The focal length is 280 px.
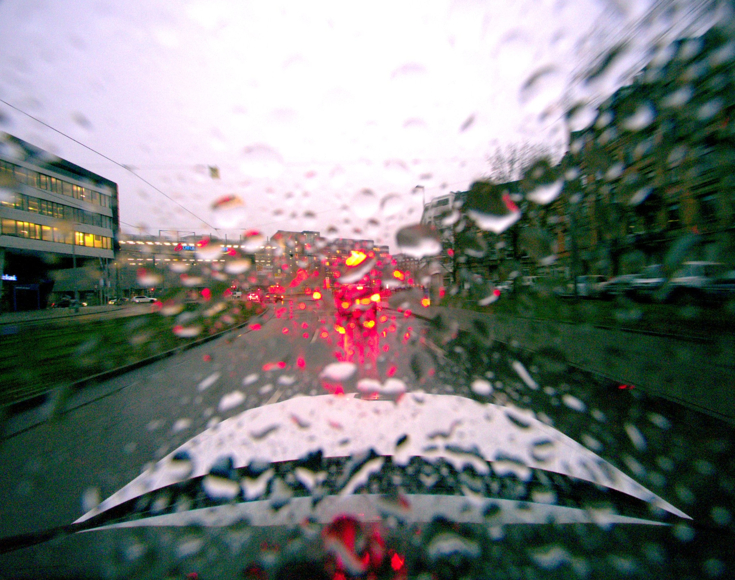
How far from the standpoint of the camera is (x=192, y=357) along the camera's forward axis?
6636 millimetres

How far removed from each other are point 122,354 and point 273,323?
206 feet

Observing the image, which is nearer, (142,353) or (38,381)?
(38,381)

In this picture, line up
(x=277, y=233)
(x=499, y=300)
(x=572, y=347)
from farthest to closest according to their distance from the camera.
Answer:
(x=277, y=233)
(x=499, y=300)
(x=572, y=347)

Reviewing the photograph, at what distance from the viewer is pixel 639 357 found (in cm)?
488

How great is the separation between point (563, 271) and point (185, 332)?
4372cm

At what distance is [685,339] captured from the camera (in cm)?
567

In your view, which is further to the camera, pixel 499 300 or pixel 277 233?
pixel 277 233

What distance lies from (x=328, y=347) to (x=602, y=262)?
36.8 m

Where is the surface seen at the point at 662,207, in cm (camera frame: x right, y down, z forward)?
(2521, -697, 2390)

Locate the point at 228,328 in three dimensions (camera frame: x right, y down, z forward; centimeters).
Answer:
(-573, 157, 1096)

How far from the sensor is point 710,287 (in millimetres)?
8585

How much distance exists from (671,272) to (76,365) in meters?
20.3

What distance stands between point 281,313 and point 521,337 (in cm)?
6523

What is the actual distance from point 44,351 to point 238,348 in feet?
16.3

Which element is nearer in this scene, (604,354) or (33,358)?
(604,354)

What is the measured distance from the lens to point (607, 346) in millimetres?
5762

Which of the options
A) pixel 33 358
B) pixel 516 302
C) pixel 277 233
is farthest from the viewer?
pixel 277 233

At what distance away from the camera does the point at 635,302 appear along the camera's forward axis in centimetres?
1131

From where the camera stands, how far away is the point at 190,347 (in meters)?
7.62

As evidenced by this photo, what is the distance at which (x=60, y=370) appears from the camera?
17.1 feet

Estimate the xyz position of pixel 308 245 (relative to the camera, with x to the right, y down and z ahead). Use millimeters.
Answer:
(-7394, -4818, 31484)

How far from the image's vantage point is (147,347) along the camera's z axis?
7266 mm
